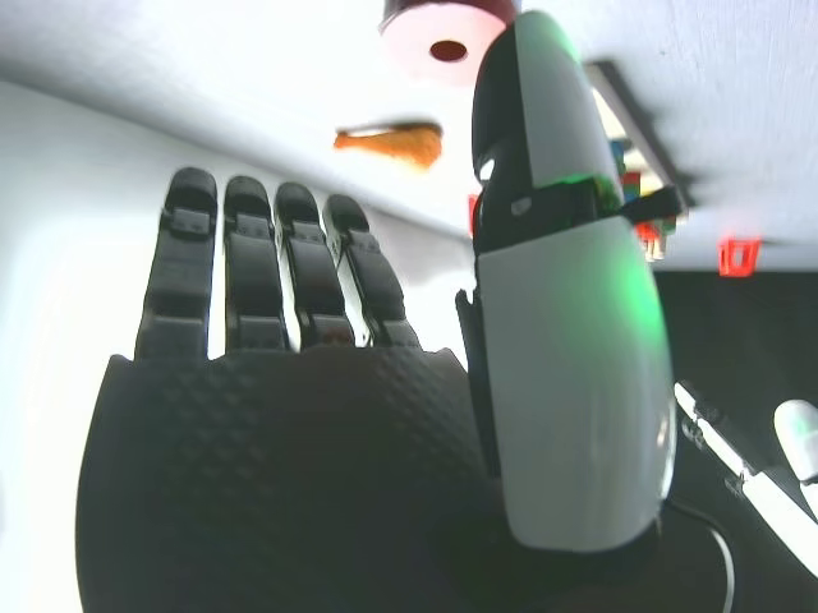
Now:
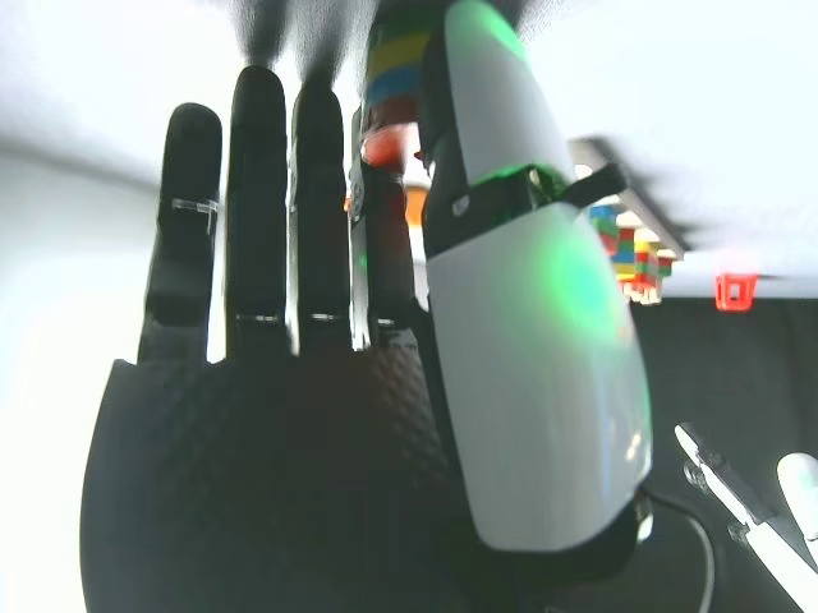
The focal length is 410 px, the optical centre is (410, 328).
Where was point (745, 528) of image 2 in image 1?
[741, 479]
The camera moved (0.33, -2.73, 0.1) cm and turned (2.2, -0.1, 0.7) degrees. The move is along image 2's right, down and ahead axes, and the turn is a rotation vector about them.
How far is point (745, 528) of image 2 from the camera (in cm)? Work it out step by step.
In image 1: (741, 479)
Lens distortion: too large to triangulate
Depth ≈ 31.4 cm
